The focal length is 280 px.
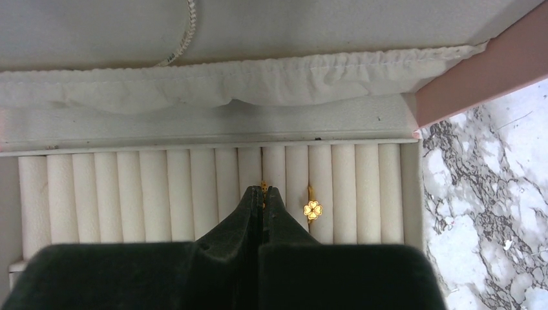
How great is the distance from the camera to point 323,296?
0.029 meters

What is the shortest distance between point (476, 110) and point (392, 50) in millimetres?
179

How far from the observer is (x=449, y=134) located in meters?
0.226

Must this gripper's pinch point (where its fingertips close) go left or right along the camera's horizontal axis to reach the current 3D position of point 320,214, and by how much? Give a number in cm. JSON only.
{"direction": "right", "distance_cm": 3.0}

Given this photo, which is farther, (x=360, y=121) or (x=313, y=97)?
(x=360, y=121)

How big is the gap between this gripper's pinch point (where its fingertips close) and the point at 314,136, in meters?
0.039

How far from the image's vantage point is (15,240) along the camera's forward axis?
0.494ft

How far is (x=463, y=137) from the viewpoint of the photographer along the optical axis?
8.91 inches

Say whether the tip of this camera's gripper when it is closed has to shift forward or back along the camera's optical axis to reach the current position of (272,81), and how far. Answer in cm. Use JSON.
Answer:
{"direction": "back", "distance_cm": 4.7}

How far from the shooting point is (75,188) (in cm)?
15.8

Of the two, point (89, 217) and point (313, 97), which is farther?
point (89, 217)

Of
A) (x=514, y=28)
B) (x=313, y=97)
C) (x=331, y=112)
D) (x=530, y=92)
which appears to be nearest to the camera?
(x=514, y=28)

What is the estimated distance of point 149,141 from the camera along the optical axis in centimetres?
14.6

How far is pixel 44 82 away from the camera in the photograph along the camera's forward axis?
0.101 meters

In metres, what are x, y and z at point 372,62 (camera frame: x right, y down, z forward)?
(0.034, -0.033, 0.099)

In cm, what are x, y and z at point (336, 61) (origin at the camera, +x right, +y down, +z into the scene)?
(2.1, -3.3, 9.8)

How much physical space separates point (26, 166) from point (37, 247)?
0.045m

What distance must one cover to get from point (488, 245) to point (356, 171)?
0.161 meters

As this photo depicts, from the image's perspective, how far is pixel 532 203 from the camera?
0.746ft

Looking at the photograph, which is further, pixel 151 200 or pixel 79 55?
pixel 151 200

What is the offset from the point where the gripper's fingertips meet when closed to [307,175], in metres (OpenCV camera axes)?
(0.023, -0.008, 0.009)

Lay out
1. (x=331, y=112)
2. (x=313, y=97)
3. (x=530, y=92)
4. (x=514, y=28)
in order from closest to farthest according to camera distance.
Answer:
(x=514, y=28) < (x=313, y=97) < (x=331, y=112) < (x=530, y=92)

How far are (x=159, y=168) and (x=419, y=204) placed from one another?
0.474 ft

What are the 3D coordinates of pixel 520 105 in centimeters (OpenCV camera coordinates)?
(20.0, -4.2, 22.6)

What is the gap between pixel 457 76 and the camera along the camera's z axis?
11.1 centimetres

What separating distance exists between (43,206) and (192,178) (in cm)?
8.5

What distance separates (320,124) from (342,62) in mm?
50
